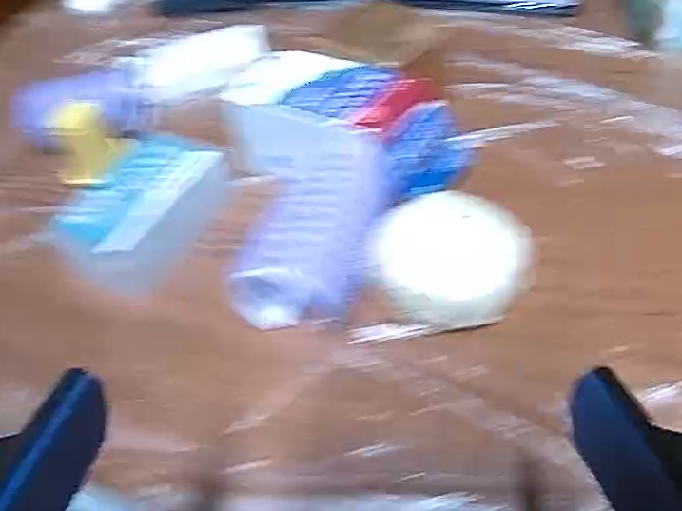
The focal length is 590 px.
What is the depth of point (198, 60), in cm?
36.4
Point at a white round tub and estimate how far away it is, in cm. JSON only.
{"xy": [453, 260], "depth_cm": 21.1}
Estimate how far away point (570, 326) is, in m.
0.210
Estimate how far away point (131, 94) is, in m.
0.311
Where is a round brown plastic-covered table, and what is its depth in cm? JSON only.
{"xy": [656, 265], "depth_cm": 22.3}
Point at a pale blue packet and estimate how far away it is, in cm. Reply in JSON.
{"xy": [144, 210], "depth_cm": 25.0}
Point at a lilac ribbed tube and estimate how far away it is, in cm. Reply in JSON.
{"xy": [303, 245], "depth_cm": 21.8}
